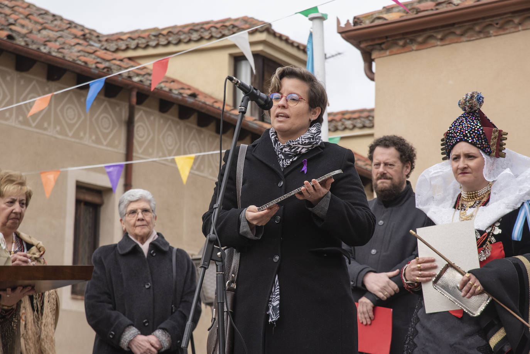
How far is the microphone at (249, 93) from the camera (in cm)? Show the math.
Edges: (228, 76), (271, 107)
Actual size across the view ~ 24.4 cm
Size in the image = sqrt((271 - 228)**2 + (107 - 76)**2) = 53 px
Focal length ~ 730 px
Depth = focal length * actual size / size in the image = 730 * 24.4 / 53 = 336.1 cm
